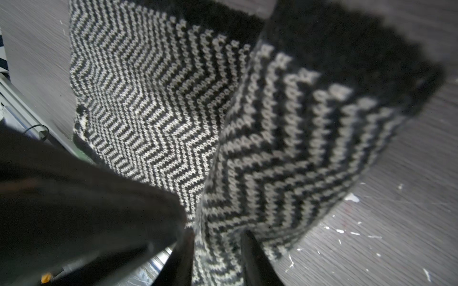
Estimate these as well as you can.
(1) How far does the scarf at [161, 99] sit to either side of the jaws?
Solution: 5.9 cm left
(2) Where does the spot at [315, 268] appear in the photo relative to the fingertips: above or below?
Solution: below
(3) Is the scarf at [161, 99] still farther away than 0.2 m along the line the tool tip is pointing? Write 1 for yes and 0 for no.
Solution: 0
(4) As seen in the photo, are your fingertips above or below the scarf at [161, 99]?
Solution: below
